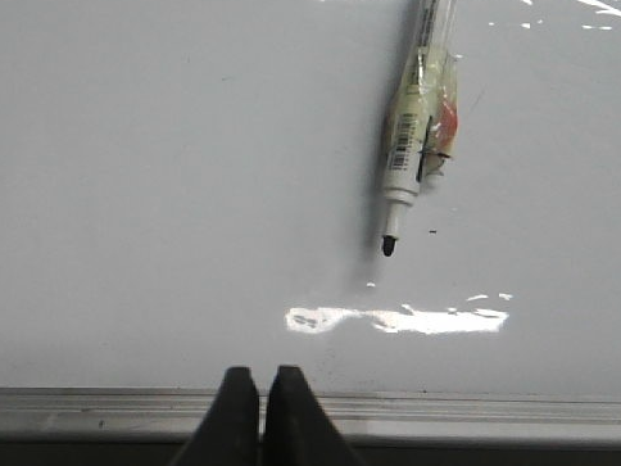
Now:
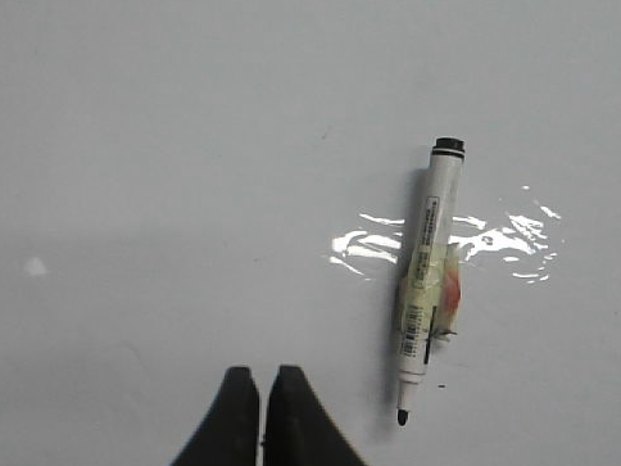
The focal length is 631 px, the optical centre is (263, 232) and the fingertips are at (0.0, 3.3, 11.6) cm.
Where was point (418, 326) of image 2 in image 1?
[411, 135]
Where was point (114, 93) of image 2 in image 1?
out of view
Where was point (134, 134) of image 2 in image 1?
out of view
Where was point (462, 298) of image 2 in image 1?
[459, 129]
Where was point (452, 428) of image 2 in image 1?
[445, 279]
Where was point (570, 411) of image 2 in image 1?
[580, 267]
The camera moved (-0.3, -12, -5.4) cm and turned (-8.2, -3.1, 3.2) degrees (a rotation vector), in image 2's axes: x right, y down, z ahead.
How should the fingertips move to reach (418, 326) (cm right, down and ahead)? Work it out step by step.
In image 1: (411, 135)
Lens distortion: small
Without the rotation = (411, 135) rotated by (8.2, 3.1, -3.2) degrees = (445, 28)
Disparity in y = 28 - 326 = -298 px
Pixels from centre = 28 - 232 = -204 px
Depth = (focal length * move down - pixels from centre * move ahead) / disparity = (631 * (-12) - (-204) * (-5.4)) / (-298) = (-7572 - 1101.6) / (-298) = -8673.6 / (-298) = 29.1 cm
Right of the camera = (x - centre x) * depth / focal length = (418 - 263) * 29.1 / 631 = 7.1 cm
Down from the camera = (y - centre y) * depth / focal length = (326 - 232) * 29.1 / 631 = 4.3 cm
From the fingertips = (right, down, depth) - fingertips = (7.1, 4.3, 29.1) - (0.0, 3.3, 11.6) = (7.1, 1.0, 17.5) cm
Between the fingers? no
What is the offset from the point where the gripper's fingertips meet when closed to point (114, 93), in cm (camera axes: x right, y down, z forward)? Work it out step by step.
In image 1: out of view, so can't triangulate
Estimated depth ≈ 32.6 cm
Right of the camera = (x - centre x) * depth / focal length = (114 - 263) * 32.6 / 631 = -7.7 cm
Down from the camera = (y - centre y) * depth / focal length = (93 - 232) * 32.6 / 631 = -7.2 cm
From the fingertips = (right, down, depth) - fingertips = (-7.7, -7.2, 32.6) - (0.0, 3.3, 11.6) = (-7.7, -10.5, 21.0) cm
Between the fingers? no
